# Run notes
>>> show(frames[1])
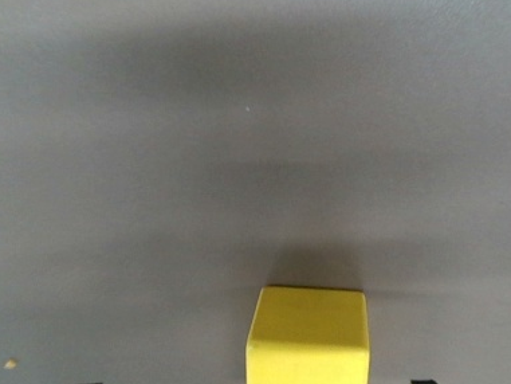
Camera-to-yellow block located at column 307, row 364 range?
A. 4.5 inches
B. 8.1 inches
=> B
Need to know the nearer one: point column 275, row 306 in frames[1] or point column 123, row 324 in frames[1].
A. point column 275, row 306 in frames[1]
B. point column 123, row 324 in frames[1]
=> A
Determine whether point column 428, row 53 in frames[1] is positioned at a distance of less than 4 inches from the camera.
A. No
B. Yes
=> A
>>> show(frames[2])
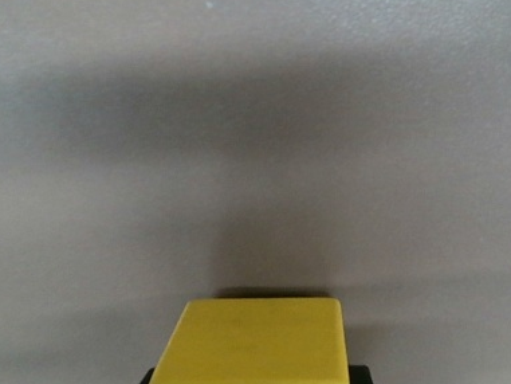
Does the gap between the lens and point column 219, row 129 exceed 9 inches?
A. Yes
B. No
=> B
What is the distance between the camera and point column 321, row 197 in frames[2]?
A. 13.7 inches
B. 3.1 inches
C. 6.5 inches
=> C
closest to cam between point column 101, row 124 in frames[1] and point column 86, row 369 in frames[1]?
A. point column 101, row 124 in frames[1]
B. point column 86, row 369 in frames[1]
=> A
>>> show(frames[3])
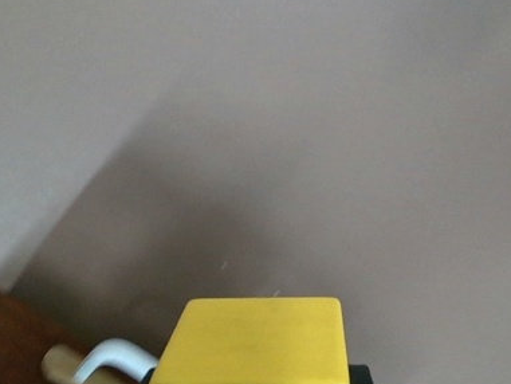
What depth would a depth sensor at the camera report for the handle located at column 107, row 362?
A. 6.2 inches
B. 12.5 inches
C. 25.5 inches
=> B
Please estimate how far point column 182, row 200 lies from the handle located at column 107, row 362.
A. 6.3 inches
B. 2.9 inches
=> A
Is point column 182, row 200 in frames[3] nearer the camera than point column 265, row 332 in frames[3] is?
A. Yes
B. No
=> B
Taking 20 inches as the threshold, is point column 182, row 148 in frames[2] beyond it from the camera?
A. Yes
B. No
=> B
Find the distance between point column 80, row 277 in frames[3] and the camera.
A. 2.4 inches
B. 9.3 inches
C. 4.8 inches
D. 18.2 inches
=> D
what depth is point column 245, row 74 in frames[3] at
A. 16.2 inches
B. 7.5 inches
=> A
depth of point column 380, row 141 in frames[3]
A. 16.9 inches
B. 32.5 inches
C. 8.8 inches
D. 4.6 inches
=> A
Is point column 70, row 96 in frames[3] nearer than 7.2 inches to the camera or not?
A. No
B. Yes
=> A
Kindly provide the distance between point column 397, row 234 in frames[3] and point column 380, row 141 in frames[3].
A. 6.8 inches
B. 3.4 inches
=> B
